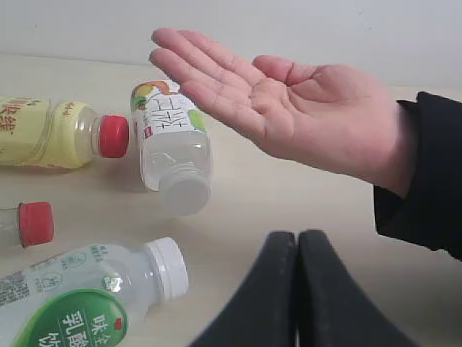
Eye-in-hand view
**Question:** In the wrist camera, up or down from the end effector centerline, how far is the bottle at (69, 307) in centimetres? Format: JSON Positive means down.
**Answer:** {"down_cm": 11.1}

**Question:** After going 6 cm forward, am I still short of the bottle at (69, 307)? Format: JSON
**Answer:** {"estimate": true}

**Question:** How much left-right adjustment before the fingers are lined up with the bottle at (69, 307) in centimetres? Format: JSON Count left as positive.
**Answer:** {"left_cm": 12.0}

